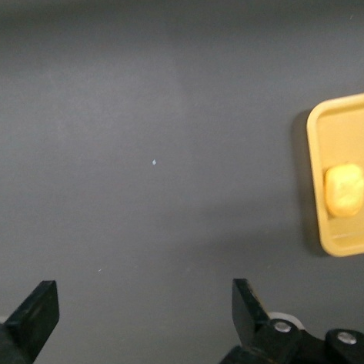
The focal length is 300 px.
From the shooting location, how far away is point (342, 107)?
503 mm

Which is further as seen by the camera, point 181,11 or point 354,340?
point 181,11

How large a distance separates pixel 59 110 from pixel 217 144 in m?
0.277

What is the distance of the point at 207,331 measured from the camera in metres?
0.556

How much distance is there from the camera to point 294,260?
0.550 m

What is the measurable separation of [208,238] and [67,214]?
0.838ft

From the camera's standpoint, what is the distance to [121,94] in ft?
1.641

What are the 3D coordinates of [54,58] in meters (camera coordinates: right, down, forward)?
(-0.214, -0.207, 0.487)

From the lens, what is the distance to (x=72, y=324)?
21.27 inches

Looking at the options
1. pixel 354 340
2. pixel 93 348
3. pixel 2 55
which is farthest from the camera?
pixel 93 348

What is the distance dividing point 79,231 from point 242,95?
36.9 centimetres

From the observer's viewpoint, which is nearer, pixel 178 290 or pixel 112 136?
pixel 112 136

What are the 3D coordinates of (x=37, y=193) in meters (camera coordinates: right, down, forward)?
(-0.254, 0.020, 0.510)

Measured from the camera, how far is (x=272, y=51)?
506 millimetres

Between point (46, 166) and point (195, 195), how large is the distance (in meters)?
0.265

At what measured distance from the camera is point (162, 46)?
0.495 m

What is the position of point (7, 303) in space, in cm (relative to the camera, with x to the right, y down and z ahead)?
(-32.5, 22.6, 52.9)

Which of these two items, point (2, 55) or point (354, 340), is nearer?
point (354, 340)

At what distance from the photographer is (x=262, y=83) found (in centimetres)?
51.1

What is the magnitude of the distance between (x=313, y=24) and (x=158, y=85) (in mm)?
274

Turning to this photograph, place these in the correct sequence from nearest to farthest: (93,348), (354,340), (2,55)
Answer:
1. (354,340)
2. (2,55)
3. (93,348)

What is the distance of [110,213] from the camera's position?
0.521m

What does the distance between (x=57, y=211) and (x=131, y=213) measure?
0.431ft
